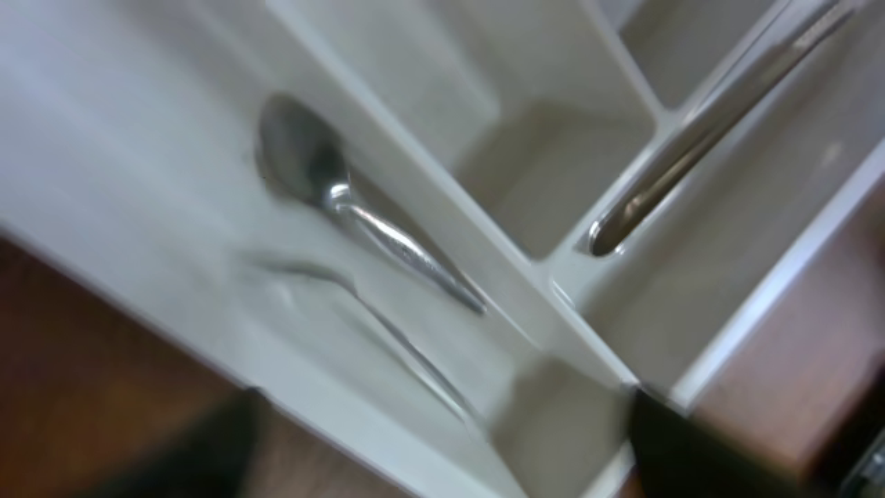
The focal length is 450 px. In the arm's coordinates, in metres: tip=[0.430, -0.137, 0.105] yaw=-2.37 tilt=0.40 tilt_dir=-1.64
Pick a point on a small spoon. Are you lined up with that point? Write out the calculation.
Small spoon: at (299, 145)
Spot straight below the gripper: (367, 280)
Gap right in the picture ~ -0.026 m
Gap up in the picture ~ 0.058 m
Picture right, in the arm's axes = (cos(yaw), sin(yaw)) = (cos(-2.37), sin(-2.37)) = (-0.717, -0.697)
Picture up, in the arm's axes = (-sin(yaw), cos(yaw)) = (0.697, -0.717)
Move = gap right * picture right + gap up * picture up = -0.026 * (-0.717, -0.697) + 0.058 * (0.697, -0.717) = (0.059, -0.023) m
Target = tip + move = (0.430, -0.137) + (0.059, -0.023) = (0.489, -0.160) m
Length of the move = sqrt(0.059**2 + (-0.023)**2) = 0.063 m
Lined up (within 0.02 m)? 0.063 >= 0.02, so no
